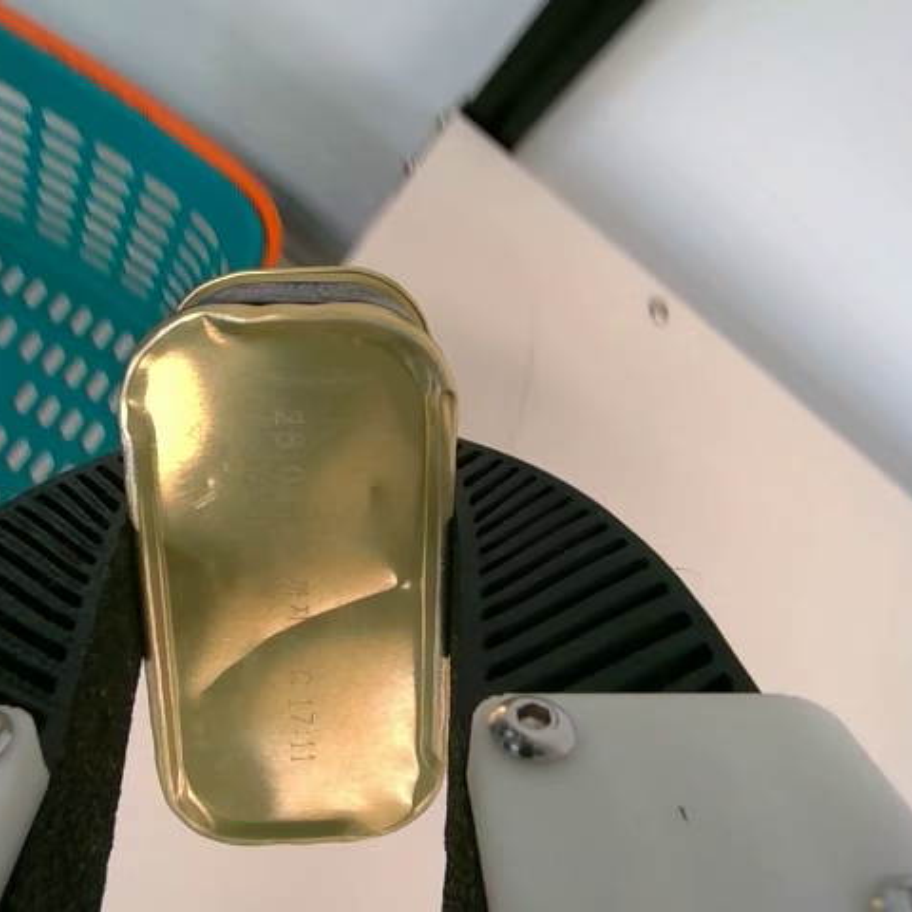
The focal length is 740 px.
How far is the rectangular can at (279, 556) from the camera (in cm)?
11.0
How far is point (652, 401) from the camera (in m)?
0.43
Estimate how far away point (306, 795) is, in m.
0.12
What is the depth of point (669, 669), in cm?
8.0
